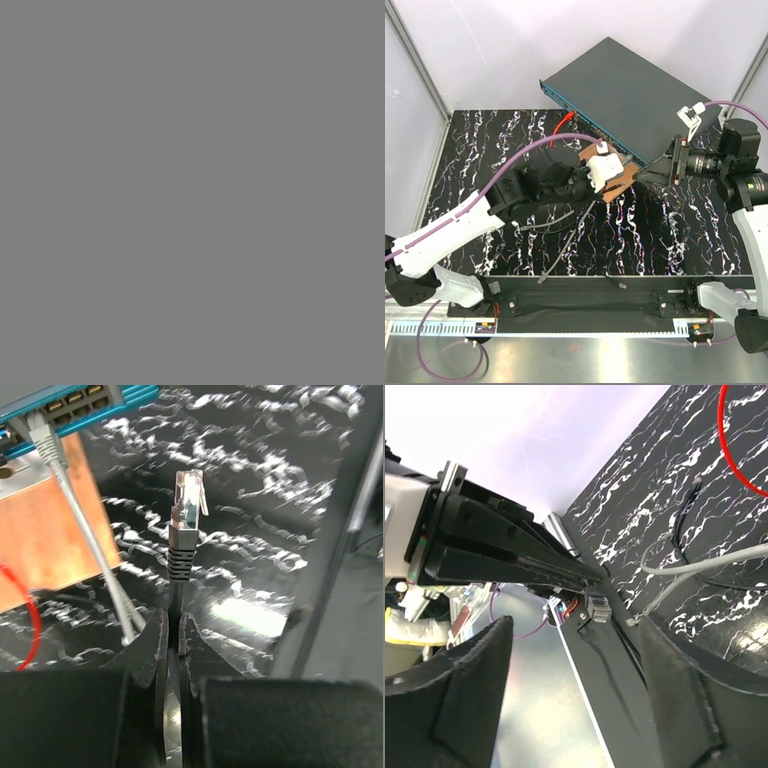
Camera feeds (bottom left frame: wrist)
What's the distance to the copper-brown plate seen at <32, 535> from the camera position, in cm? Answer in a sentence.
Seen from the camera, the copper-brown plate seen at <32, 535> lies at a depth of 47.7 centimeters.

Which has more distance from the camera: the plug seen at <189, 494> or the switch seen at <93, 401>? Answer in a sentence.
Between the plug seen at <189, 494> and the switch seen at <93, 401>, the one that lies farther from the camera is the switch.

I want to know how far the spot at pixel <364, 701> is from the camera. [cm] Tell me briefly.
The spot at pixel <364, 701> sits 3.6 centimeters from the camera.

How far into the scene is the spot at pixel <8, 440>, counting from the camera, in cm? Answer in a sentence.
The distance from the camera to the spot at pixel <8, 440> is 19.1 centimeters.

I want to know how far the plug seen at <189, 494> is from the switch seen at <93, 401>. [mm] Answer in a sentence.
distance from the plug seen at <189, 494> to the switch seen at <93, 401> is roughly 143 millimeters

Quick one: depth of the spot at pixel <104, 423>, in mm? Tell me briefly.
The spot at pixel <104, 423> sits 514 millimeters from the camera.

